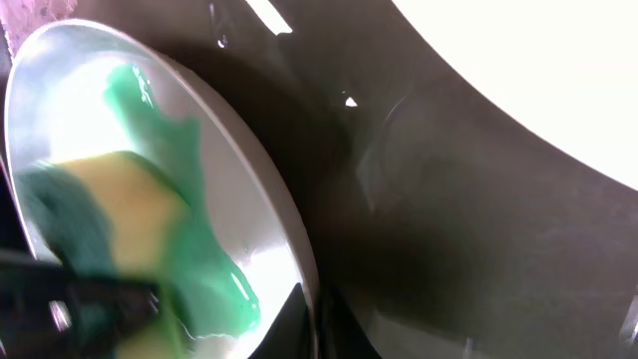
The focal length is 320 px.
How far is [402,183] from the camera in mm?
82

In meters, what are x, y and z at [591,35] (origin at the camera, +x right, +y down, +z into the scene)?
(0.049, -0.025, 0.057)

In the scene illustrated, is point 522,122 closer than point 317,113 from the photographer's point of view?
Yes

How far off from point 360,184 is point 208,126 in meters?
0.056

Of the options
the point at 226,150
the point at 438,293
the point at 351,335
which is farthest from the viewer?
the point at 226,150

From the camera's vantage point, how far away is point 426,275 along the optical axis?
8.5cm

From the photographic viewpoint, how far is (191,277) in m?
0.125

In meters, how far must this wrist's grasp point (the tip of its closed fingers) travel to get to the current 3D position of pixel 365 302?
0.015

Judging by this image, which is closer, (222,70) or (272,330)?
(272,330)

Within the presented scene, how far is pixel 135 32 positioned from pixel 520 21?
12.4cm

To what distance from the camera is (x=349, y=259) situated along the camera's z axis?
9.6 cm

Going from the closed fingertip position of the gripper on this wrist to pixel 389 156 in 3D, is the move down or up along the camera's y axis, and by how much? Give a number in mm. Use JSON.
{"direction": "up", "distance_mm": 40}

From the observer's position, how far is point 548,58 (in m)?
0.061

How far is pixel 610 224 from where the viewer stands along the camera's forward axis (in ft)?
0.205

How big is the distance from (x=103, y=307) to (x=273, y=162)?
0.084 metres

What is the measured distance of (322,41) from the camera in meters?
0.083

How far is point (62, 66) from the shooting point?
13.8cm

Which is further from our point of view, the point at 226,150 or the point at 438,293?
the point at 226,150

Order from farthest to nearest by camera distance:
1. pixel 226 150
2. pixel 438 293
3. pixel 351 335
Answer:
pixel 226 150 > pixel 438 293 > pixel 351 335

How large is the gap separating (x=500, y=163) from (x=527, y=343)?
0.146ft

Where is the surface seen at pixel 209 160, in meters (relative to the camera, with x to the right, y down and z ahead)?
(-0.037, -0.006, 0.113)

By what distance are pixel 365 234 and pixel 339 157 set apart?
0.076ft

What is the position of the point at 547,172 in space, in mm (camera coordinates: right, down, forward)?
(47, -1, 65)

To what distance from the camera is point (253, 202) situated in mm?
108

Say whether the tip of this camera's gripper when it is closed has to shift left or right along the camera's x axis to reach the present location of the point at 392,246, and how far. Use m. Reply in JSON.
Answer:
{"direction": "right", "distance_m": 0.021}

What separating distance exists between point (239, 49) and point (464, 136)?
68 millimetres

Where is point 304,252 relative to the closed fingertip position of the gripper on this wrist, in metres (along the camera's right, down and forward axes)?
(-0.003, -0.013, -0.001)
